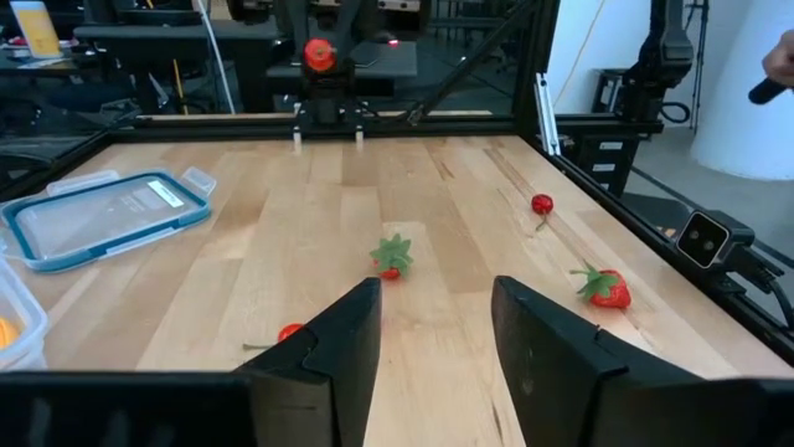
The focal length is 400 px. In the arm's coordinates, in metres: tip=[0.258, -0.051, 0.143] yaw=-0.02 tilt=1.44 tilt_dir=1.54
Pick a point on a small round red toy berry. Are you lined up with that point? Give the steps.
Small round red toy berry: pixel (541, 200)
Spot straight below the gripper: below the image
Offset right in the image ≈ 0.164 m
Offset up in the image ≈ 0.357 m
Image right, in the arm's axes = (cos(yaw), sin(yaw)) = (cos(-0.02), sin(-0.02)) = (1.000, -0.020)
Image up, in the arm's axes = (-sin(yaw), cos(yaw)) = (0.020, 1.000)
Move = offset right * image right + offset up * image up = 0.164 * (1.000, -0.020) + 0.357 * (0.020, 1.000) = (0.171, 0.354) m
Goal = tip + move = (0.258, -0.051) + (0.171, 0.354) = (0.429, 0.303) m
Length of the move = sqrt(0.171^2 + 0.354^2) = 0.393 m
Lined up (within 0.02 m)? 0.393 >= 0.02, so no
